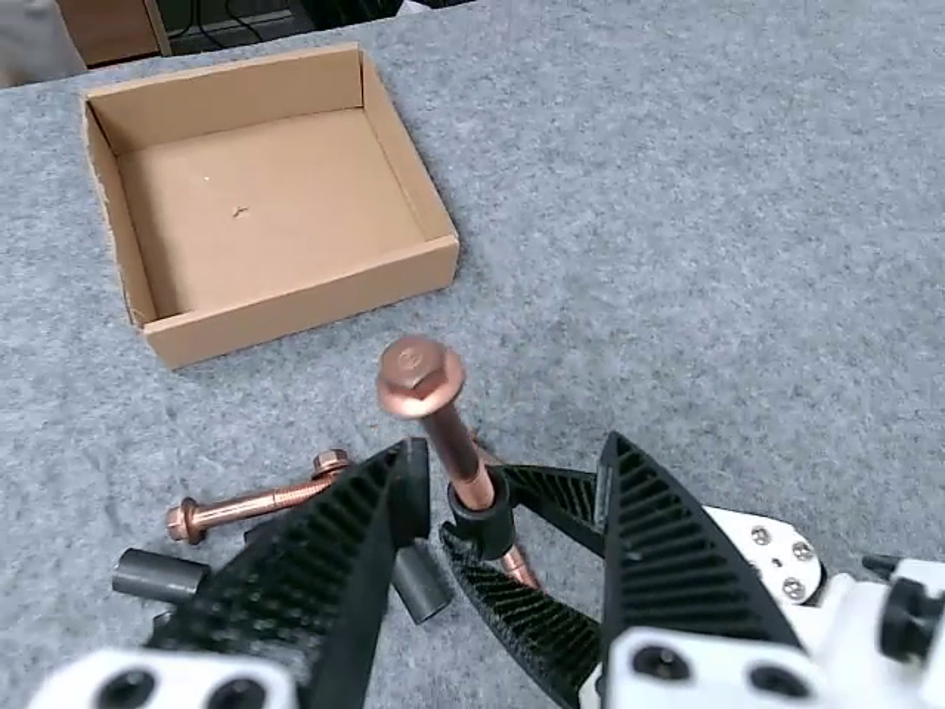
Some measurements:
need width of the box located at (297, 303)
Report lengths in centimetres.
approx. 16.6 centimetres

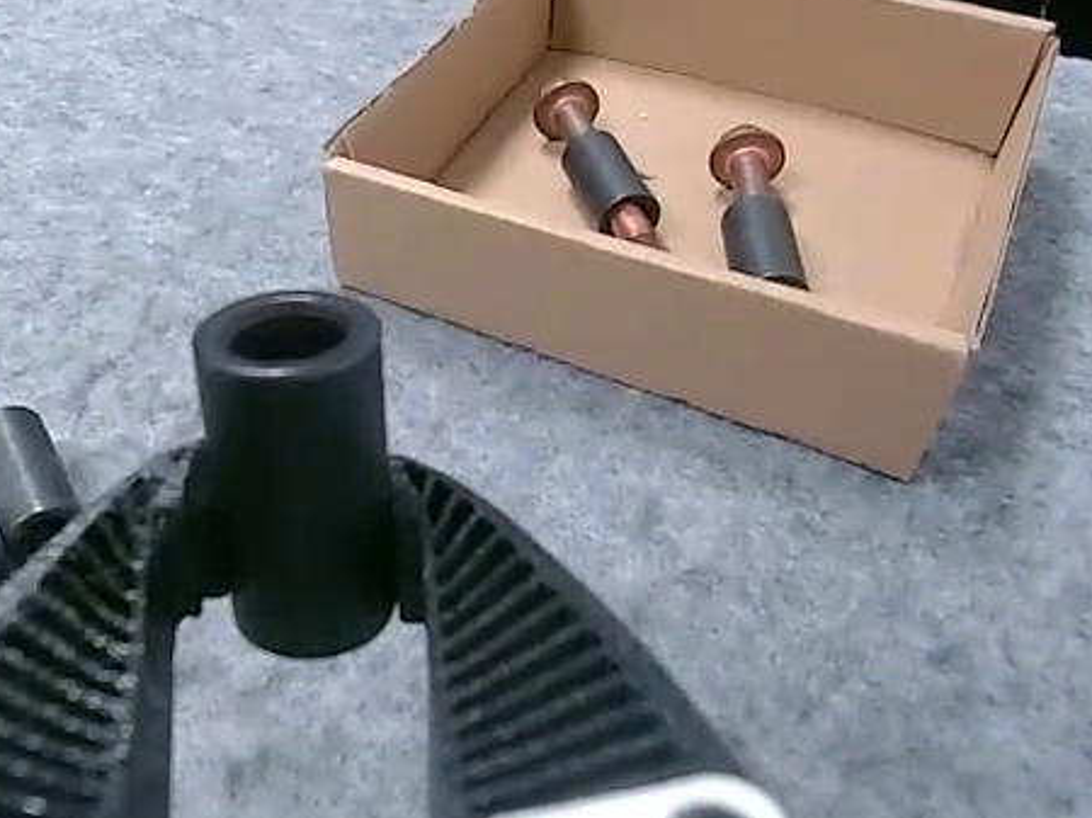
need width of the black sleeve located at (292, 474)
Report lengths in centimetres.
approx. 2.1 centimetres

